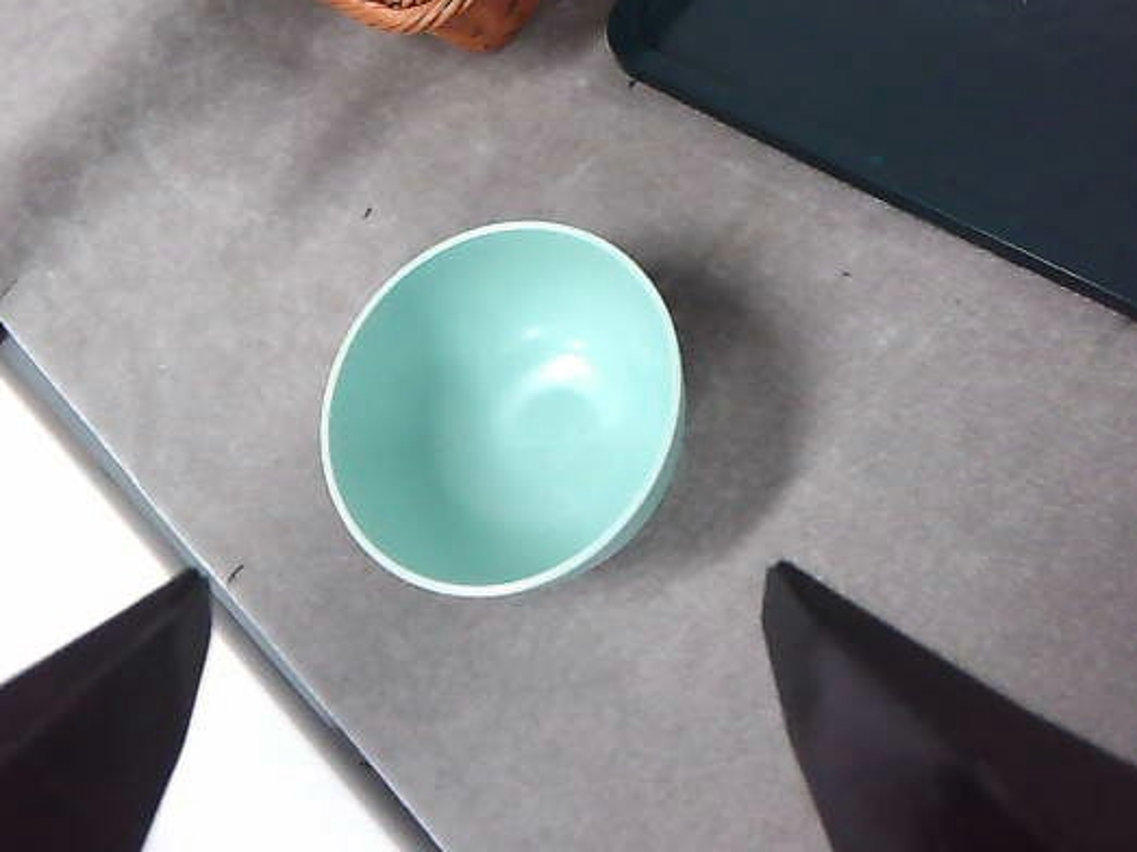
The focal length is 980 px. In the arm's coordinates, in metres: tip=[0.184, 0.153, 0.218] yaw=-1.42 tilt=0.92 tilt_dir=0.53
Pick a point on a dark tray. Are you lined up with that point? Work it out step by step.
Dark tray: pixel (931, 18)
Where the gripper would land if it went straight down: (784, 742)
Error right in the image ≈ 0.081 m
Error up in the image ≈ 0.229 m
Image right, in the arm's axes = (cos(yaw), sin(yaw)) = (cos(-1.42), sin(-1.42)) = (0.150, -0.989)
Image up, in the arm's axes = (-sin(yaw), cos(yaw)) = (0.989, 0.150)
Move = error right × image right + error up × image up = 0.081 × (0.150, -0.989) + 0.229 × (0.989, 0.150) = (0.239, -0.046) m
Goal = tip + move = (0.184, 0.153) + (0.239, -0.046) = (0.423, 0.107) m
Distance to move = √(0.239² + (-0.046)²) = 0.243 m
Lined up (within 0.02 m)? 0.243 ≥ 0.02, so no
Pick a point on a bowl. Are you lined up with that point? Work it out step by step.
Bowl: pixel (501, 420)
Where the gripper would land if it went straight down: (784, 742)
Error right in the image ≈ -0.083 m
Error up in the image ≈ 0.109 m
Image right, in the arm's axes = (cos(yaw), sin(yaw)) = (cos(-1.42), sin(-1.42)) = (0.150, -0.989)
Image up, in the arm's axes = (-sin(yaw), cos(yaw)) = (0.989, 0.150)
Move = error right × image right + error up × image up = -0.083 × (0.150, -0.989) + 0.109 × (0.989, 0.150) = (0.095, 0.098) m
Goal = tip + move = (0.184, 0.153) + (0.095, 0.098) = (0.279, 0.251) m
Distance to move = √(0.095² + 0.098²) = 0.136 m
Lined up (within 0.02 m)? 0.136 ≥ 0.02, so no
